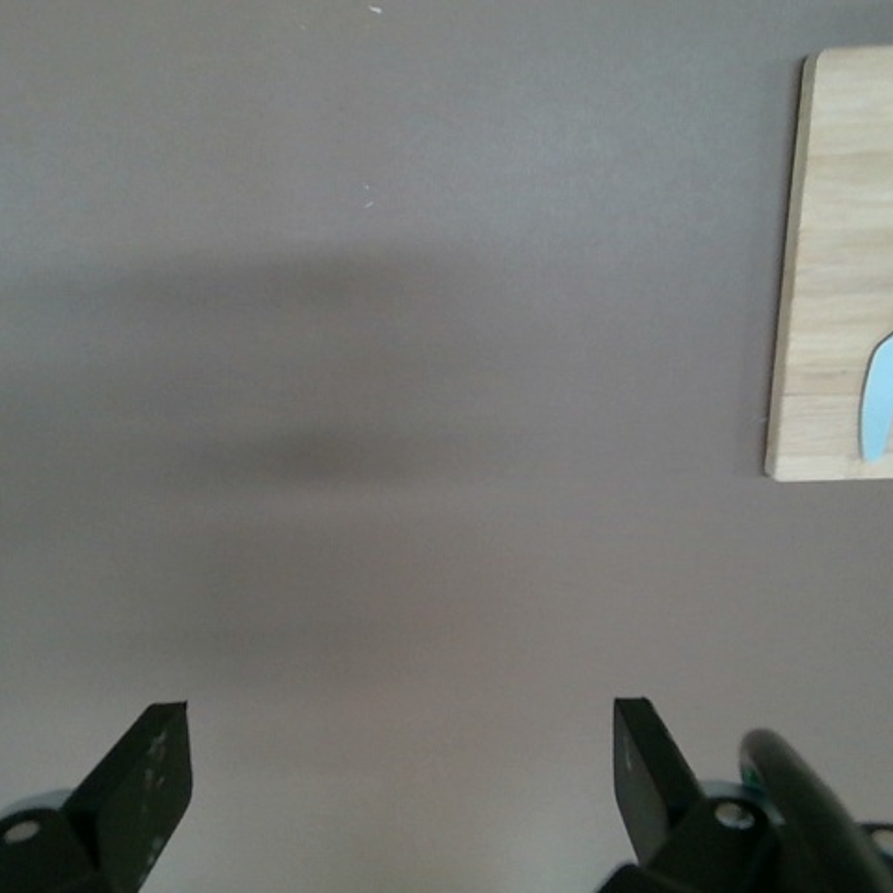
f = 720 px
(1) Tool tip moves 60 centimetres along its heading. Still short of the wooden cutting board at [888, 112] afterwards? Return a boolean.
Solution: False
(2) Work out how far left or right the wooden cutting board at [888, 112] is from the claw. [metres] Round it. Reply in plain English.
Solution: Compared with the fingertips, the wooden cutting board at [888, 112] sits off to the side by 0.25 metres right.
